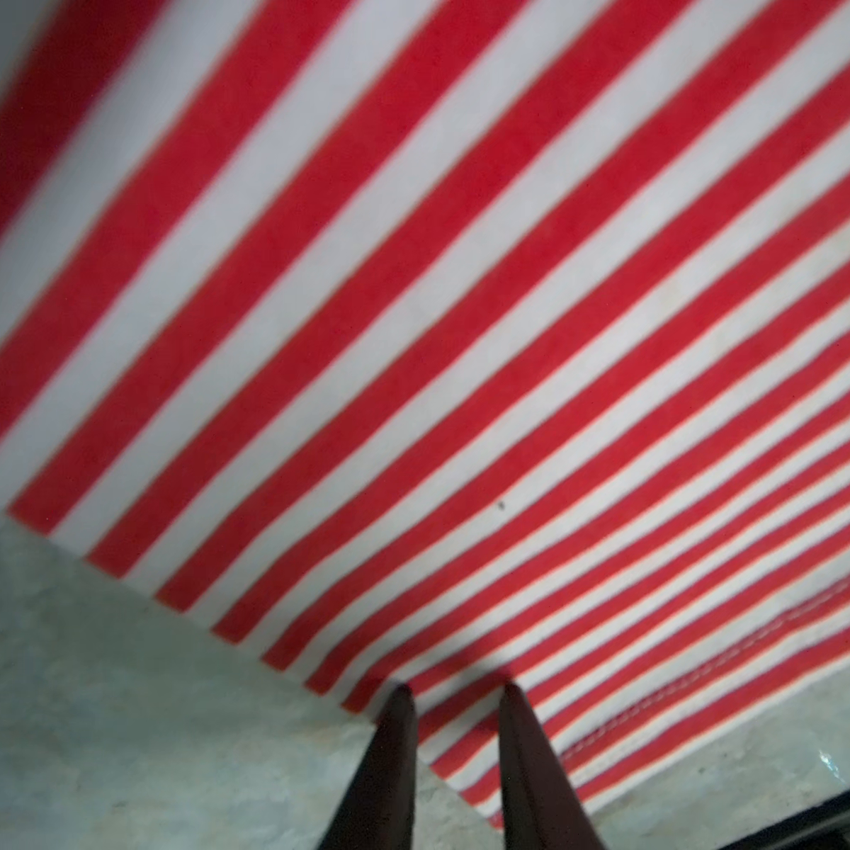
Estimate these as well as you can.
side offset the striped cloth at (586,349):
1.7 cm right
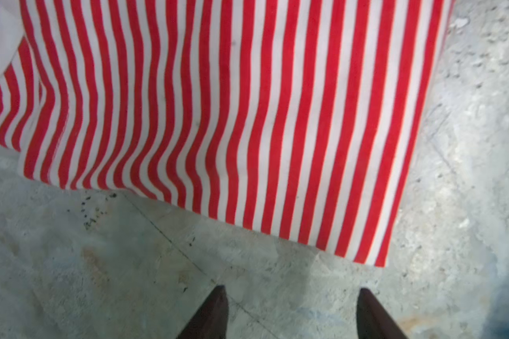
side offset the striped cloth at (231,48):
2.6 cm left
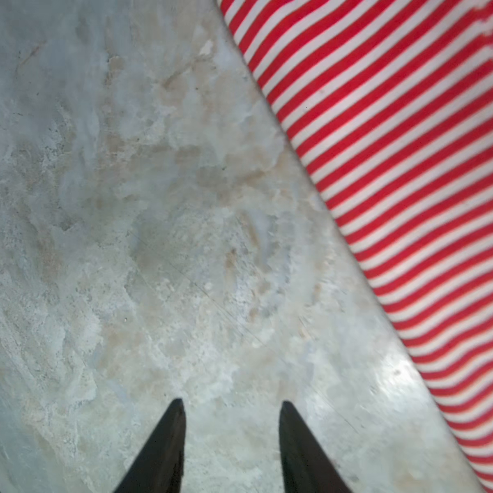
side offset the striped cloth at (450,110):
9.8 cm right
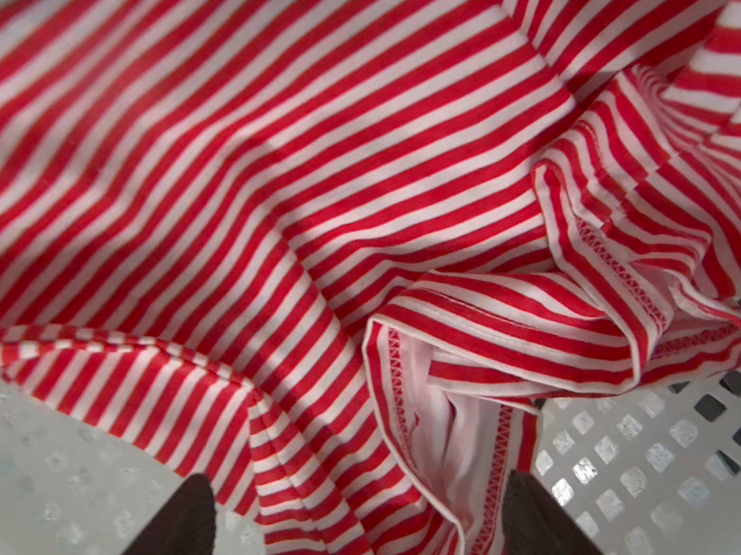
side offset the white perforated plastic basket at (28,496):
10.5 cm left
